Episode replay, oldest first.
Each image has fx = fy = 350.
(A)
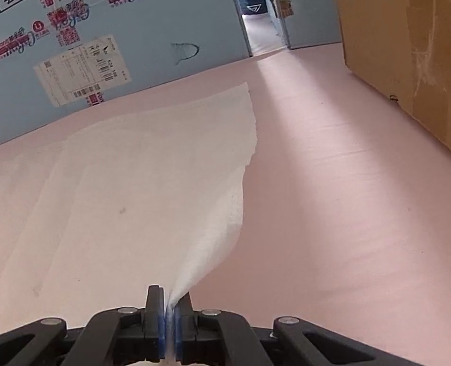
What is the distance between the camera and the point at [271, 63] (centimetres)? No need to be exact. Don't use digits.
Forty-four centimetres.
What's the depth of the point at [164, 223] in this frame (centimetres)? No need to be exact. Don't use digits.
Twenty-three centimetres.
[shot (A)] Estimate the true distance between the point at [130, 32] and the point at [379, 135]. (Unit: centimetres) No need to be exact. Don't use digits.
Thirty-three centimetres.
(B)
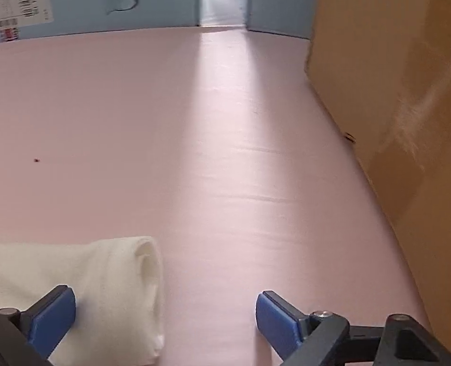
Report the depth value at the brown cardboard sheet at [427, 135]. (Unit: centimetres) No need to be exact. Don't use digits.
Fifteen centimetres.
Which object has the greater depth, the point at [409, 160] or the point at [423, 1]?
The point at [409, 160].
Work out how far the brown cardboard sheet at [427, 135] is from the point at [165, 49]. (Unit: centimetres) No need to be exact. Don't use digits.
Twenty-six centimetres.
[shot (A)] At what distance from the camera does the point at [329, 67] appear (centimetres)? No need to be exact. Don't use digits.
Thirty-nine centimetres.
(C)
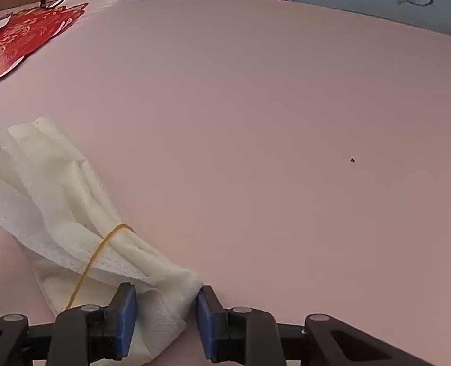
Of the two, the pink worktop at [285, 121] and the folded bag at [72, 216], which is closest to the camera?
The folded bag.
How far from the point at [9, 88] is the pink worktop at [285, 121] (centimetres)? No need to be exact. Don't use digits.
Thirty-two centimetres.
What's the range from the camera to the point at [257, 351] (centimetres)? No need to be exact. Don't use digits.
Seven centimetres.
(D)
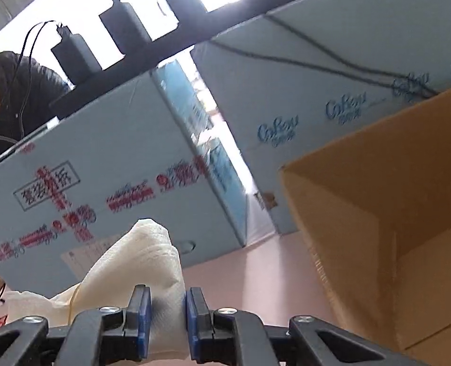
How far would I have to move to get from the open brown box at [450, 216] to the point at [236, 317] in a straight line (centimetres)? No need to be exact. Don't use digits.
Thirty-five centimetres.
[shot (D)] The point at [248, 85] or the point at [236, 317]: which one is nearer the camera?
The point at [236, 317].
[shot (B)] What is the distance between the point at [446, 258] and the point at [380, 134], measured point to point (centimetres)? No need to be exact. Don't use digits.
Eight centimetres.
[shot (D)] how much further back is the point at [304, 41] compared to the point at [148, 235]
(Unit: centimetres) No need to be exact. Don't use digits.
Twenty-two centimetres.
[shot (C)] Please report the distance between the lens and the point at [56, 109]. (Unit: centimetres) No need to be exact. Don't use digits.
Thirty centimetres.
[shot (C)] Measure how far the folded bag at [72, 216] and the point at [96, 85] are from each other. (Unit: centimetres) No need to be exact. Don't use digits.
Nineteen centimetres.
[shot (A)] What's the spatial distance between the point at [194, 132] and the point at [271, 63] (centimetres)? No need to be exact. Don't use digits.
Seventeen centimetres.
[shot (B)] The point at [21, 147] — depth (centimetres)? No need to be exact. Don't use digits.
Twenty-three centimetres.
